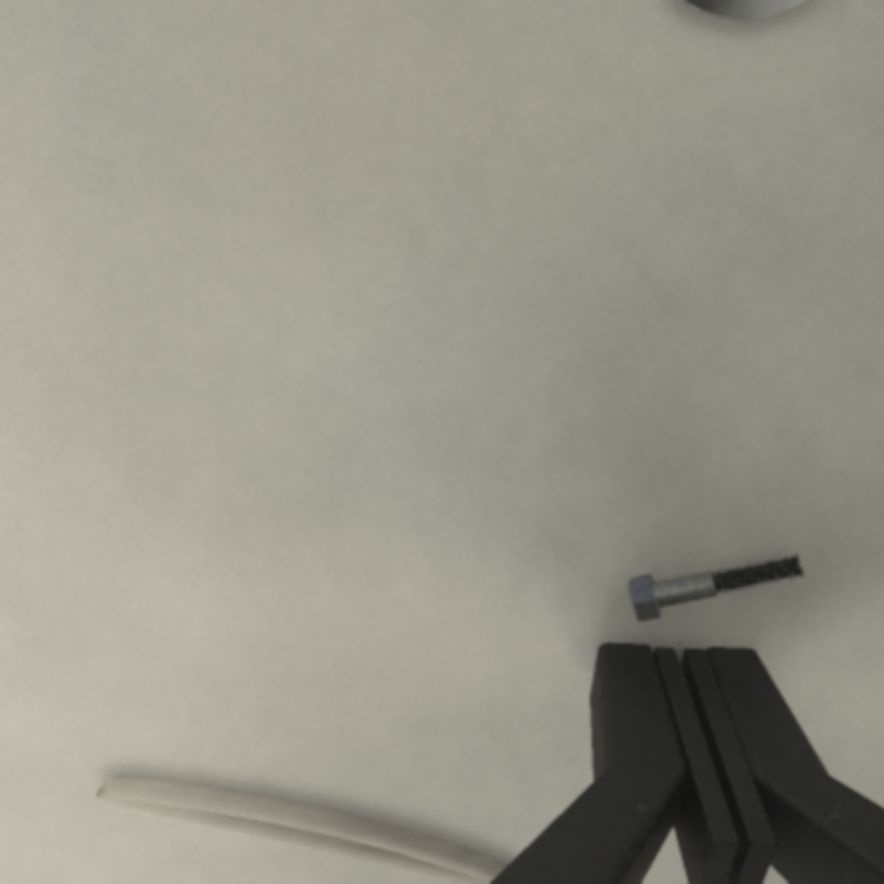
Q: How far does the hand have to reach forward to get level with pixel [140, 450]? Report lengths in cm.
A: ~1.0 cm
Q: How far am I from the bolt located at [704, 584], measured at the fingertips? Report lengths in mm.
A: ~16 mm
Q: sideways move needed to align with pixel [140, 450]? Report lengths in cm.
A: 6.4 cm left
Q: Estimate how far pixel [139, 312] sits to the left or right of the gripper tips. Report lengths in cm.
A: 6.1 cm left
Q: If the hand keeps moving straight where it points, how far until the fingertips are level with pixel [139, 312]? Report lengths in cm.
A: ~1.0 cm
